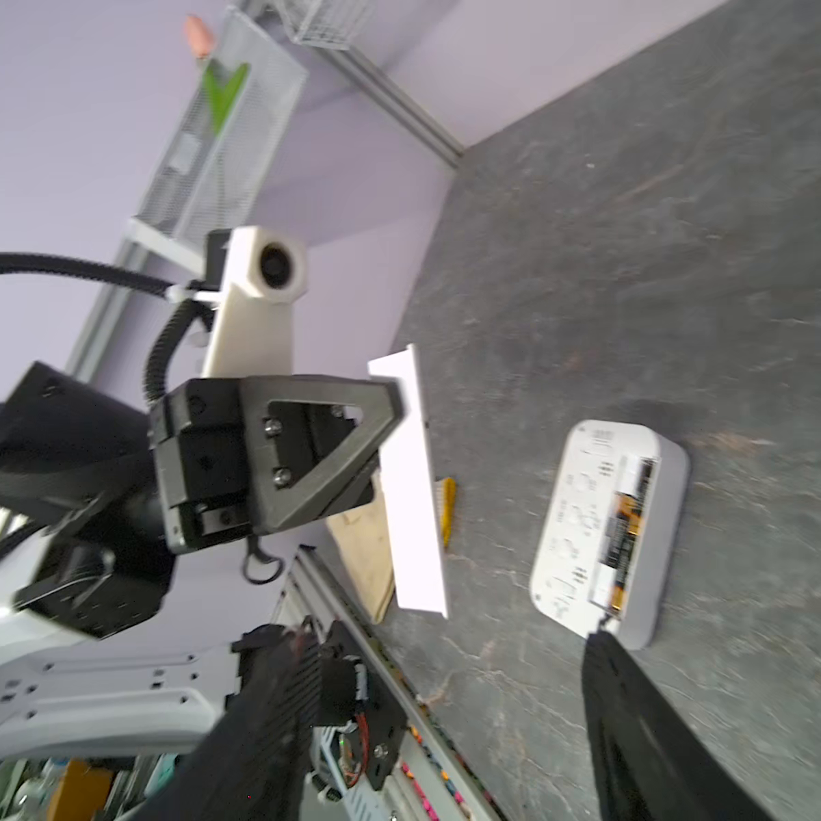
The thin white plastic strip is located 0.08 m from the end effector's fingertips.
